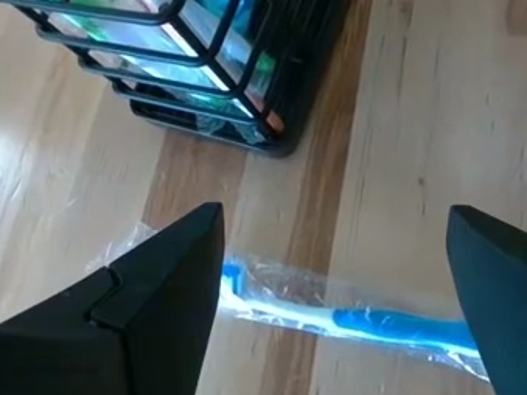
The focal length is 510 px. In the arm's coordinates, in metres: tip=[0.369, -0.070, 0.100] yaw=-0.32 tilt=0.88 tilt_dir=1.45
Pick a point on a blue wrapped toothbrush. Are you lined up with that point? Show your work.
Blue wrapped toothbrush: at (362, 321)
Where the gripper would land if lowered straight down: (370, 308)
Gap right in the image ≈ -0.003 m
Gap up in the image ≈ -0.004 m
Image right, in the arm's axes = (cos(yaw), sin(yaw)) = (cos(-0.32), sin(-0.32)) = (0.949, -0.315)
Image up, in the arm's axes = (-sin(yaw), cos(yaw)) = (0.315, 0.949)
Move = gap right · image right + gap up · image up = -0.003 · (0.949, -0.315) + (-0.004) · (0.315, 0.949) = (-0.004, -0.003) m
Target = tip + move = (0.369, -0.070) + (-0.004, -0.003) = (0.365, -0.073) m
Distance to move = √((-0.004)² + (-0.003)²) = 0.005 m
Lined up (within 0.02 m)? 0.005 < 0.02, so yes
